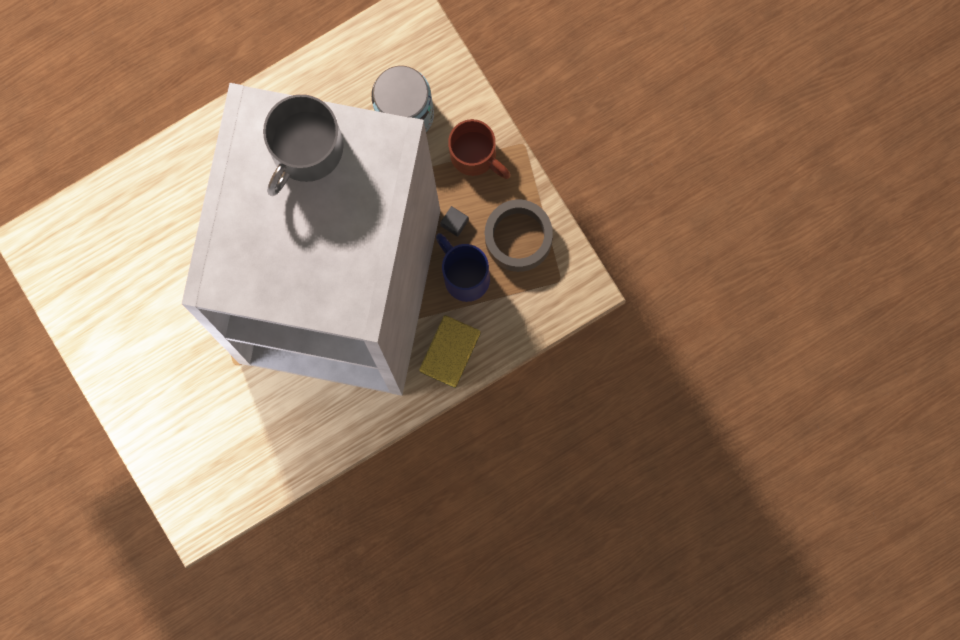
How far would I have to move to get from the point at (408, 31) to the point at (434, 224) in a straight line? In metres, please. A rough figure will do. 0.3
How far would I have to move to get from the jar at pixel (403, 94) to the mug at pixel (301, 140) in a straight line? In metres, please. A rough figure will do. 0.5
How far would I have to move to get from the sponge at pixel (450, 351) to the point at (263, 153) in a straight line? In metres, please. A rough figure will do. 0.6
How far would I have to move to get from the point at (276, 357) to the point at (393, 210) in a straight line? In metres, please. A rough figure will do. 0.6
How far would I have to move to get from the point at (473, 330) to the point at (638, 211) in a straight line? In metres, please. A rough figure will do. 0.8
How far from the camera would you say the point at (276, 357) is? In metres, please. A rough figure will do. 3.5
